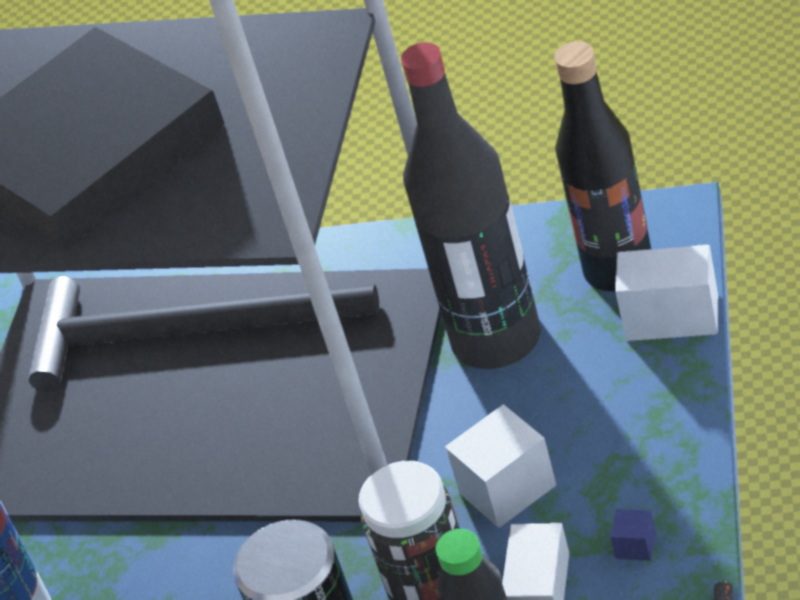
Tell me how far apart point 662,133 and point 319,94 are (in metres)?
1.309

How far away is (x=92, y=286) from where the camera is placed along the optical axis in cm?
208.8

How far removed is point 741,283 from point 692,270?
932 mm

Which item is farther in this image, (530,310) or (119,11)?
(119,11)

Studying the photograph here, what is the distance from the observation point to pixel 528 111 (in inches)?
121.52

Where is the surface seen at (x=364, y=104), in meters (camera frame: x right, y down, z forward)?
(-0.047, -0.260, 3.166)

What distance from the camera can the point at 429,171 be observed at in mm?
1794

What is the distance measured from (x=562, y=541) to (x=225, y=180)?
36.3 cm

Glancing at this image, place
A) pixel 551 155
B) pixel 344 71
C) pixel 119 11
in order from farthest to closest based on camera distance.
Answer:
pixel 119 11 → pixel 551 155 → pixel 344 71

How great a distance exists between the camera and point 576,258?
1.997 metres

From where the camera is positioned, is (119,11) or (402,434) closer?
(402,434)

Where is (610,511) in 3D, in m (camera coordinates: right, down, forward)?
(0.159, 0.160, 1.800)

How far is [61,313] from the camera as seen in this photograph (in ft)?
6.680

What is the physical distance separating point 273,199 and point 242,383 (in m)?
0.317

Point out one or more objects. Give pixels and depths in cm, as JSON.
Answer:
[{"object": "jar", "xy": [406, 527], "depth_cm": 165.9}, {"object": "hammer", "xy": [169, 321], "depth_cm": 200.4}]

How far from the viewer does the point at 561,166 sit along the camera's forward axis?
6.180ft

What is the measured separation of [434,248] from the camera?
1844 mm

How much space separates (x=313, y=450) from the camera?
1897 mm
